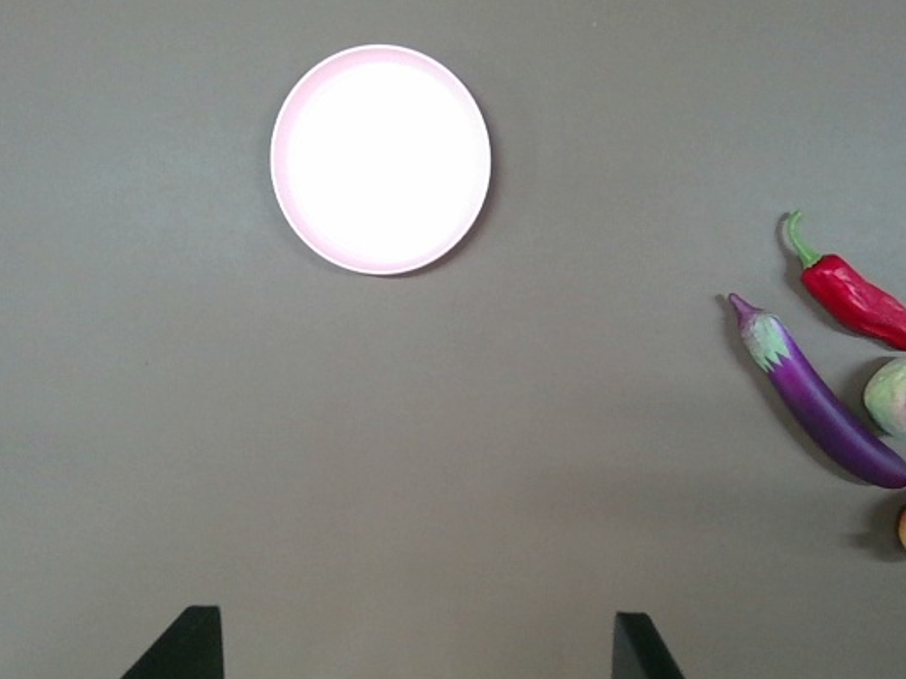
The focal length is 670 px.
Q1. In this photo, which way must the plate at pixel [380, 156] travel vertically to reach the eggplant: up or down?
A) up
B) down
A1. B) down

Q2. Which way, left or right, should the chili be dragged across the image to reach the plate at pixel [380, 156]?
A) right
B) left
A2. B) left

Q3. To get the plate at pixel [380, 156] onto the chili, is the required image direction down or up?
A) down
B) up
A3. A) down

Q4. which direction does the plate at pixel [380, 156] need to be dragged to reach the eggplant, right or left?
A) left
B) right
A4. B) right

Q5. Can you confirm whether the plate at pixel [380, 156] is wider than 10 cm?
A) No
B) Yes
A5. B) Yes

